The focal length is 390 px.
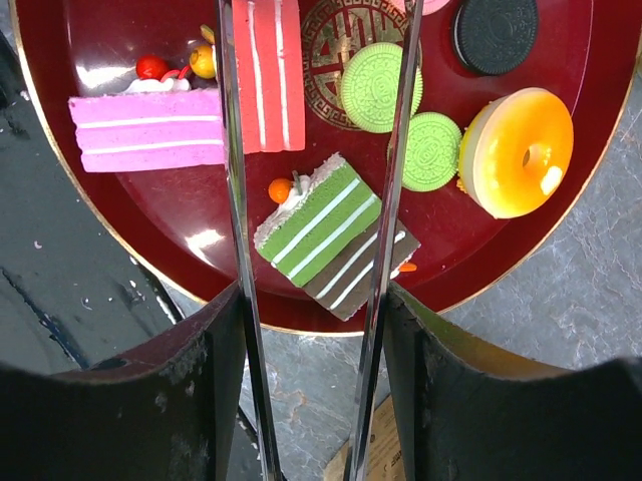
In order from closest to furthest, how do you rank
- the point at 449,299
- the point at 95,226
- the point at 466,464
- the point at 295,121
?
the point at 466,464 < the point at 295,121 < the point at 95,226 < the point at 449,299

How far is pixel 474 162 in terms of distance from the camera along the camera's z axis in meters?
0.20

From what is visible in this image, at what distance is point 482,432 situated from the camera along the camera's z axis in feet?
0.20

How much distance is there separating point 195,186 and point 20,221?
90mm

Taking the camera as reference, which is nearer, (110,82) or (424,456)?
(424,456)

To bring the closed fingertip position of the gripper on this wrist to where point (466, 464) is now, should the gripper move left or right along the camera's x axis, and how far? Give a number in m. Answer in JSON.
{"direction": "right", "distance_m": 0.029}

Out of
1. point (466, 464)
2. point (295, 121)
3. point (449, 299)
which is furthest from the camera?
point (449, 299)

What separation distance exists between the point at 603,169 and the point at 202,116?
26.0cm

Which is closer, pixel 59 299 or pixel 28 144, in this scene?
pixel 28 144

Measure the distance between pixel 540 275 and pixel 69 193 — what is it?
304 mm

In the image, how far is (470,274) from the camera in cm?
25.1

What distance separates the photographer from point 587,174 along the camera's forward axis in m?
0.23

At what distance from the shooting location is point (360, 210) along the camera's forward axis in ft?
0.67

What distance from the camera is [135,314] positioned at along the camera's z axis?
230 mm

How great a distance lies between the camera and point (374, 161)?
8.85 inches

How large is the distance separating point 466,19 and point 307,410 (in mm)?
261

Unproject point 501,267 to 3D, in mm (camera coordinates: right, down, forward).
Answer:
(113, 16, 244)

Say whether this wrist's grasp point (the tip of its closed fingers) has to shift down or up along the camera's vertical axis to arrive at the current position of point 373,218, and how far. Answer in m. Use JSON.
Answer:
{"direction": "up", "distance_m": 0.030}

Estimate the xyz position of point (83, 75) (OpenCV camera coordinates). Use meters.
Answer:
(-0.111, -0.078, 0.183)

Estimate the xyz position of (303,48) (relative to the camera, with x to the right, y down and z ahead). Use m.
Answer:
(-0.008, -0.098, 0.199)

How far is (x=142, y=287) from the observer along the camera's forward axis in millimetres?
226

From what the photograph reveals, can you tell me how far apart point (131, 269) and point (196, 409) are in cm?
16.2

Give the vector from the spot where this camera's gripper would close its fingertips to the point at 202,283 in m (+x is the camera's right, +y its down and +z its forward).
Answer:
(-0.062, 0.005, 0.066)

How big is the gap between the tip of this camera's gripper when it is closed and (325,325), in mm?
87

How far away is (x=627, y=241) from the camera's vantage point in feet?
0.94

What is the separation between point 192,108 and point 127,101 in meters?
0.03

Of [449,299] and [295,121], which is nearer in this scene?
[295,121]
